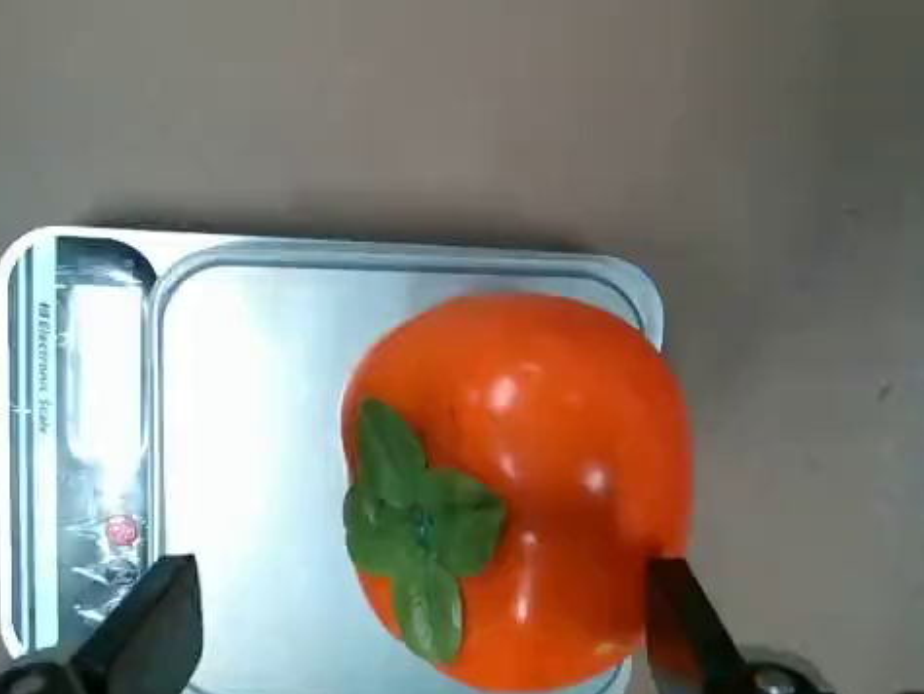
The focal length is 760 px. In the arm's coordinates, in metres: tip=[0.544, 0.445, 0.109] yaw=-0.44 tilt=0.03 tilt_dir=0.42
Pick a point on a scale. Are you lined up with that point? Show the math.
Scale: pixel (236, 474)
Where the gripper would land: (428, 563)
Gap right in the picture ≈ -0.060 m
Gap up in the picture ≈ -0.004 m
Picture right, in the arm's axes = (cos(yaw), sin(yaw)) = (cos(-0.44), sin(-0.44)) = (0.905, -0.426)
Picture up, in the arm's axes = (-sin(yaw), cos(yaw)) = (0.426, 0.905)
Move = gap right × picture right + gap up × picture up = -0.060 × (0.905, -0.426) + (-0.004) × (0.426, 0.905) = (-0.056, 0.022) m
Target = tip + move = (0.544, 0.445) + (-0.056, 0.022) = (0.488, 0.467) m
Length of the move = √((-0.056)² + 0.022²) = 0.060 m
Lined up (within 0.02 m)? 0.060 ≥ 0.02, so no
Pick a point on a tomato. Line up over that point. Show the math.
Tomato: pixel (517, 482)
Where the gripper would land: (428, 563)
Gap right in the picture ≈ 0.018 m
Gap up in the picture ≈ 0.022 m
Picture right, in the arm's axes = (cos(yaw), sin(yaw)) = (cos(-0.44), sin(-0.44)) = (0.905, -0.426)
Picture up, in the arm's axes = (-sin(yaw), cos(yaw)) = (0.426, 0.905)
Move = gap right × picture right + gap up × picture up = 0.018 × (0.905, -0.426) + 0.022 × (0.426, 0.905) = (0.026, 0.012) m
Target = tip + move = (0.544, 0.445) + (0.026, 0.012) = (0.570, 0.457) m
Length of the move = √(0.026² + 0.012²) = 0.029 m
Already lined up (within 0.02 m)? 0.029 ≥ 0.02, so no
